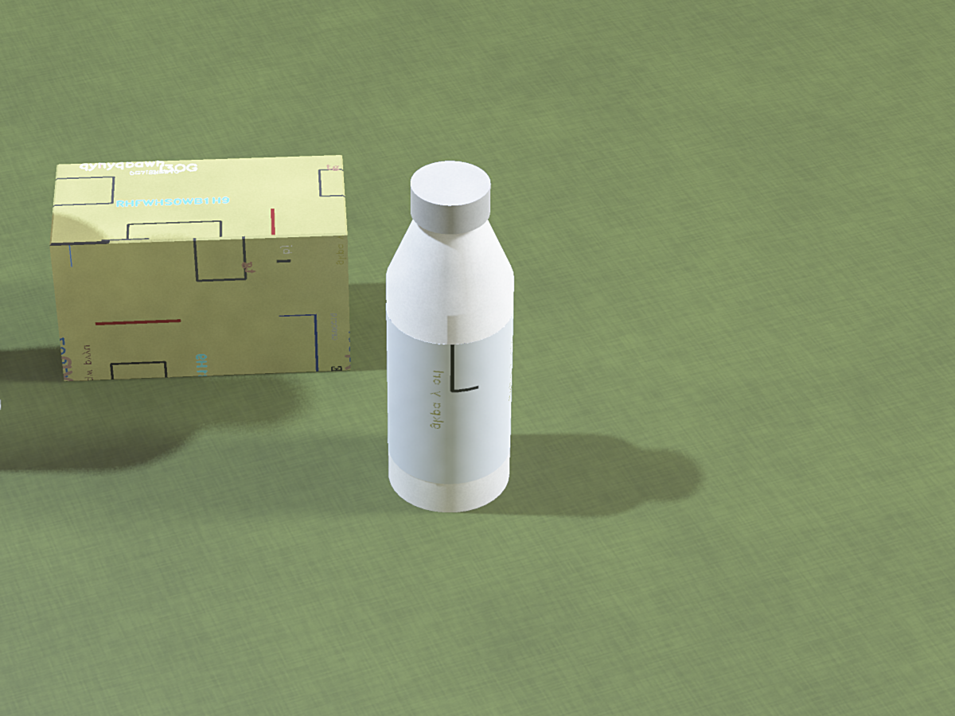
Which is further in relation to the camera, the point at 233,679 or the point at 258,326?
the point at 258,326

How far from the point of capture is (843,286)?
3.833ft

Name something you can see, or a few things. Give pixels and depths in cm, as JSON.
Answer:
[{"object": "box", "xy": [200, 267], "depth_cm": 107.5}]

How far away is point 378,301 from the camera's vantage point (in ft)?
3.790

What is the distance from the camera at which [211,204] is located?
108.7 cm

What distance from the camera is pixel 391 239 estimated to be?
3.914 feet

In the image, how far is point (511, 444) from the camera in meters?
1.077

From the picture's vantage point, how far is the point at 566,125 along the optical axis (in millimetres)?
1272

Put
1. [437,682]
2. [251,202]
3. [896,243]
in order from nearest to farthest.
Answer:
[437,682] < [251,202] < [896,243]

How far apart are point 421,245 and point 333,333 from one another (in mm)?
133

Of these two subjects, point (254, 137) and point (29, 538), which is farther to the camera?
point (254, 137)

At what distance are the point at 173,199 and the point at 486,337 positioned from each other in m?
0.172

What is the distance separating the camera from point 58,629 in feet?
3.235

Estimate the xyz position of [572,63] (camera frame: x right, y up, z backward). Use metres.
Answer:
(0.048, 0.149, -1.319)

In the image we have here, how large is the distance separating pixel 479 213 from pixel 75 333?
212 mm

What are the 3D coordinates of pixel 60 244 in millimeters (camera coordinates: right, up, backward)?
(-170, 46, -1063)

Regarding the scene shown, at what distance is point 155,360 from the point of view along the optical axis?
1.103 metres

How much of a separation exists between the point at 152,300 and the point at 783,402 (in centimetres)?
26.9
